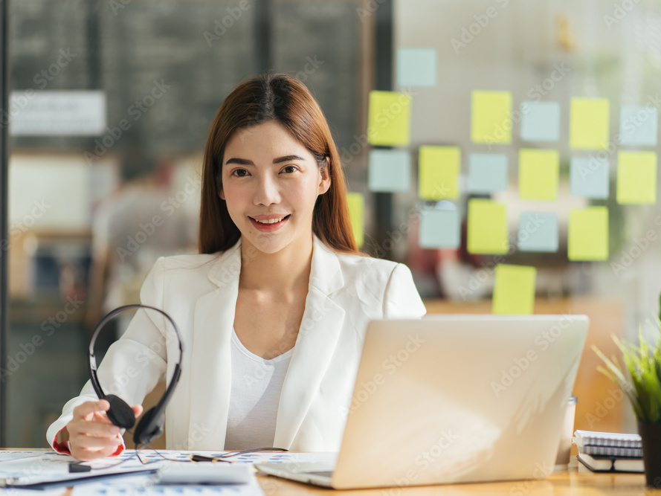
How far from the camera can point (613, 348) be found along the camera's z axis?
284 centimetres

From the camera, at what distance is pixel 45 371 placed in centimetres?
286

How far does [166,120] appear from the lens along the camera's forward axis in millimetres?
2888

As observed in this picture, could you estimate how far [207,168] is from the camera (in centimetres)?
164

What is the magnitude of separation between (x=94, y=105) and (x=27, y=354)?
1.10 m

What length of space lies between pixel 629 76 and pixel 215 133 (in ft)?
6.76

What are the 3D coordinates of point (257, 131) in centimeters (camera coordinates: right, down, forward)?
(-17, -26, 153)

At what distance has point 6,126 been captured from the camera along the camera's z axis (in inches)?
78.6

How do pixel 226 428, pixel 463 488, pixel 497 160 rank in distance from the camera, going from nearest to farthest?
pixel 463 488 → pixel 226 428 → pixel 497 160

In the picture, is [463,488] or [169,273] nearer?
[463,488]

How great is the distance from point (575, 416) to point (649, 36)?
89.9 inches

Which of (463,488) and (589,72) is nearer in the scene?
(463,488)

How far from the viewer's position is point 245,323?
62.7 inches

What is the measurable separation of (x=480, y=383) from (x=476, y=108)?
6.77 ft

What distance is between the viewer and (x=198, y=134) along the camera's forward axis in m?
2.90

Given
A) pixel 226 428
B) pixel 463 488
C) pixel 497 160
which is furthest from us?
pixel 497 160

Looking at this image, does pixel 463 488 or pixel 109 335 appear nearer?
pixel 463 488

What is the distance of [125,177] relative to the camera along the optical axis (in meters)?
2.86

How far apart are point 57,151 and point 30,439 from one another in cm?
123

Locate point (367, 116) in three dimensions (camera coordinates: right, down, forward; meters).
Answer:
(0.16, -0.56, 2.84)

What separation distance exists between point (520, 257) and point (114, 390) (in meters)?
1.91

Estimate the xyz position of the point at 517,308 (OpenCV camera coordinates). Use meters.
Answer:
(0.78, 0.26, 2.84)

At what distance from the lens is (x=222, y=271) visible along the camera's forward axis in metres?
1.64
